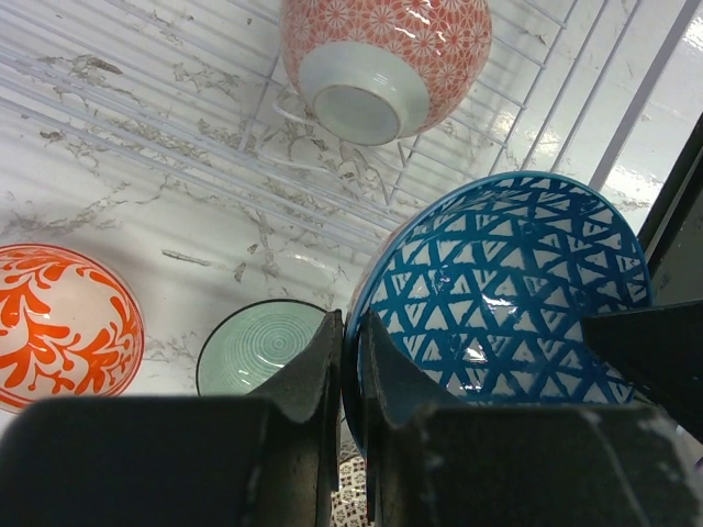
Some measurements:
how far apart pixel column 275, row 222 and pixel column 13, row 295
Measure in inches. About 7.1 inches
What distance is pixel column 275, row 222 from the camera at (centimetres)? About 32.2 centimetres
